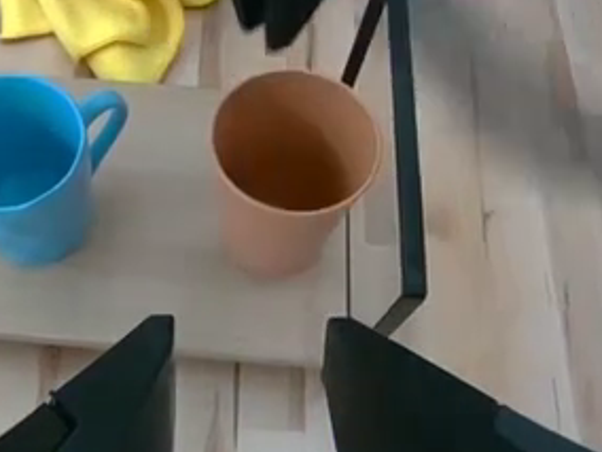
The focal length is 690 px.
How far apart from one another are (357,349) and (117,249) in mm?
368

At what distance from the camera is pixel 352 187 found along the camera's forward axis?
37.7 cm

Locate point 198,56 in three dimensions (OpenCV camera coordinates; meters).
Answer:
(-0.088, -0.143, 0.571)

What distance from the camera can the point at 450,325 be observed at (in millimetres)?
501

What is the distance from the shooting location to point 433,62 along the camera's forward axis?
0.60 metres

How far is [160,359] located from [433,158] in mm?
494

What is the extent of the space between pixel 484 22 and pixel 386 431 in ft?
1.97

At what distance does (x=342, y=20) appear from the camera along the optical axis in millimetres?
610

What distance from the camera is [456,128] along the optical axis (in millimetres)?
576

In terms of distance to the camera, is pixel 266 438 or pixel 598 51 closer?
pixel 266 438

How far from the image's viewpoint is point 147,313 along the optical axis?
0.42 metres

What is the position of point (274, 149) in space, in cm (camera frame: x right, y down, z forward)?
(-1.8, -4.6, 41.6)

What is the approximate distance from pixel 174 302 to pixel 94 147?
0.361 ft

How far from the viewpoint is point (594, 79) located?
619 mm

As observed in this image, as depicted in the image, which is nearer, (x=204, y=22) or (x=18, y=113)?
(x=18, y=113)

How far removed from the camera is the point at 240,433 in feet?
1.46

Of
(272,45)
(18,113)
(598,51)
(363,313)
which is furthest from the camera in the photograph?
(598,51)

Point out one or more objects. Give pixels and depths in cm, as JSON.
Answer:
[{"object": "brown-orange cup", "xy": [295, 170], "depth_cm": 42.6}, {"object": "light-wood shelf board", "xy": [39, 291], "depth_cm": 41.8}, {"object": "light-blue mug", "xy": [11, 164], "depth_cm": 42.4}]
